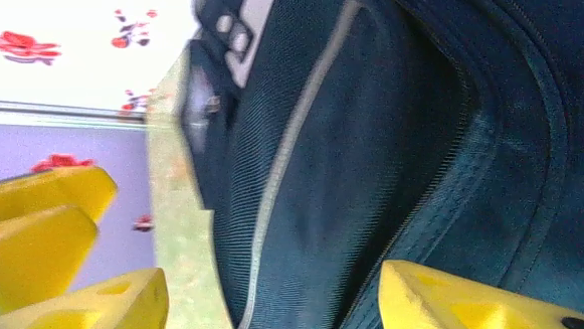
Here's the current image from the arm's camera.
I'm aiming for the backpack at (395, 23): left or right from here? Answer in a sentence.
To reach the backpack at (395, 23), the hand has to go right.

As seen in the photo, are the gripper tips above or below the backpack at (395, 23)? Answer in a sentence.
The gripper tips appear below the backpack at (395, 23) in the photo.

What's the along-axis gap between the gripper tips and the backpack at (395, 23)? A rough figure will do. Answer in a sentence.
Only counting the approach direction, the backpack at (395, 23) is forward of the fingertip plane by 5 in.

